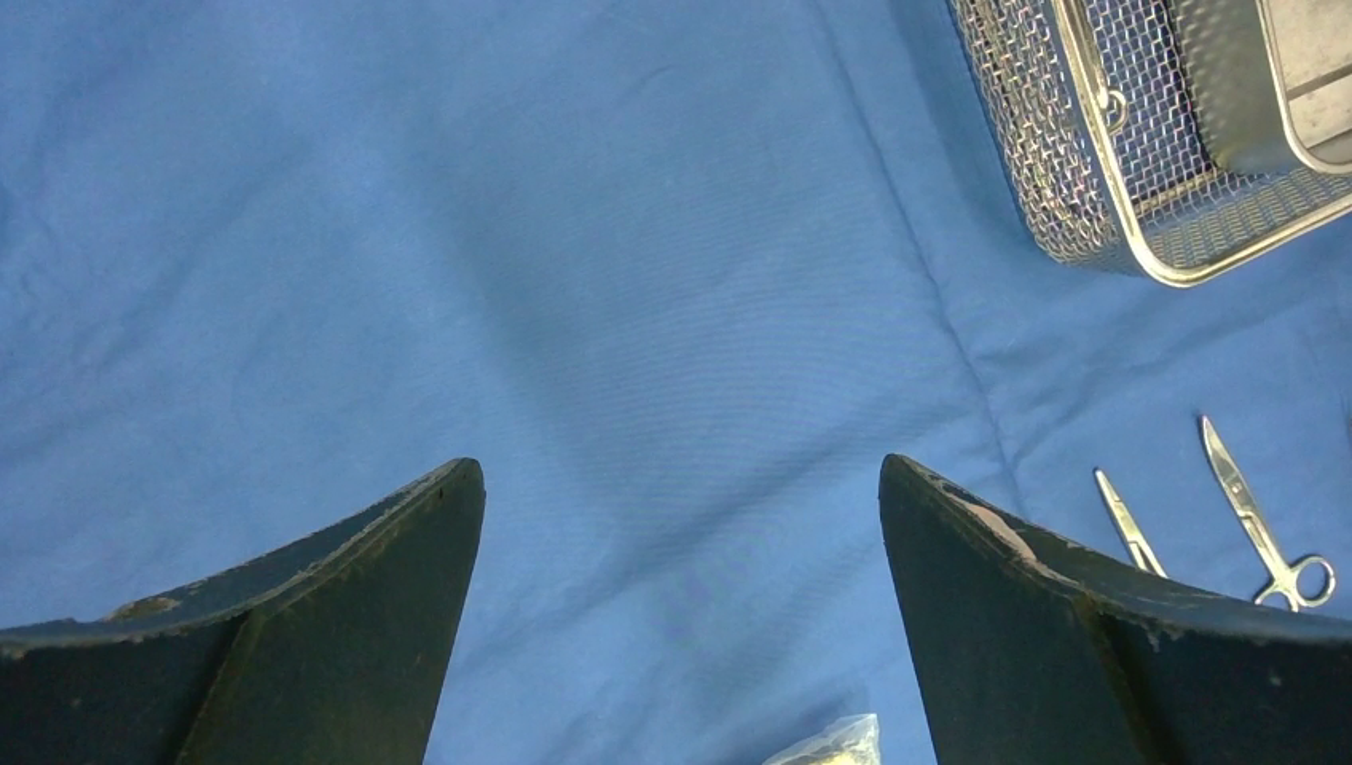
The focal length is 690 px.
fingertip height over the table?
The tips are 15.2cm up.

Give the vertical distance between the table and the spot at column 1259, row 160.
Its height is 1.7cm.

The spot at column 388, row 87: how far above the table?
It's 0.0cm up.

